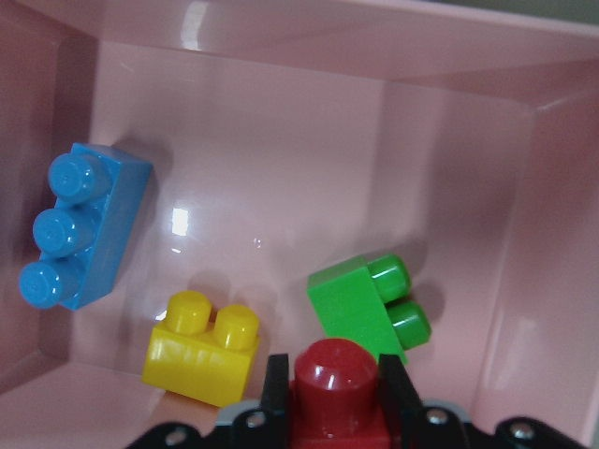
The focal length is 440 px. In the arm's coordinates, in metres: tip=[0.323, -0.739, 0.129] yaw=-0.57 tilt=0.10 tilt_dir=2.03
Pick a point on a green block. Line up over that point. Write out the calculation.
Green block: pixel (350, 294)
Going straight down, the gripper lands at: (333, 381)
Offset right in the image ≈ 0.008 m
Offset up in the image ≈ 0.012 m
Image right, in the arm's axes = (cos(yaw), sin(yaw)) = (cos(-0.57), sin(-0.57)) = (0.842, -0.540)
Image up, in the arm's axes = (-sin(yaw), cos(yaw)) = (0.540, 0.842)
Move = offset right · image right + offset up · image up = 0.008 · (0.842, -0.540) + 0.012 · (0.540, 0.842) = (0.013, 0.006) m
Target = tip + move = (0.323, -0.739) + (0.013, 0.006) = (0.336, -0.733) m
Length of the move = √(0.013² + 0.006²) = 0.014 m
Lined up already (within 0.02 m)? 0.014 < 0.02, so yes
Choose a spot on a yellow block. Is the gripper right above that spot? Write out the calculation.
Yellow block: pixel (198, 359)
Going straight down, the gripper lands at: (333, 381)
Offset right in the image ≈ -0.084 m
Offset up in the image ≈ -0.029 m (measured in the arm's xy plane; from this camera angle, the point appears above the landing spot)
Image right, in the arm's axes = (cos(yaw), sin(yaw)) = (cos(-0.57), sin(-0.57)) = (0.842, -0.540)
Image up, in the arm's axes = (-sin(yaw), cos(yaw)) = (0.540, 0.842)
Move = offset right · image right + offset up · image up = -0.084 · (0.842, -0.540) + (-0.029) · (0.540, 0.842) = (-0.086, 0.021) m
Target = tip + move = (0.323, -0.739) + (-0.086, 0.021) = (0.237, -0.718) m
Length of the move = √((-0.086)² + 0.021²) = 0.089 m
Lined up (within 0.02 m)? 0.089 ≥ 0.02, so no
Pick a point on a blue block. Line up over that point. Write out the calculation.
Blue block: pixel (98, 181)
Going straight down, the gripper lands at: (333, 381)
Offset right in the image ≈ -0.127 m
Offset up in the image ≈ 0.079 m
Image right, in the arm's axes = (cos(yaw), sin(yaw)) = (cos(-0.57), sin(-0.57)) = (0.842, -0.540)
Image up, in the arm's axes = (-sin(yaw), cos(yaw)) = (0.540, 0.842)
Move = offset right · image right + offset up · image up = -0.127 · (0.842, -0.540) + 0.079 · (0.540, 0.842) = (-0.064, 0.135) m
Target = tip + move = (0.323, -0.739) + (-0.064, 0.135) = (0.259, -0.604) m
Length of the move = √((-0.064)² + 0.135²) = 0.149 m
Lined up already (within 0.02 m)? 0.149 ≥ 0.02, so no
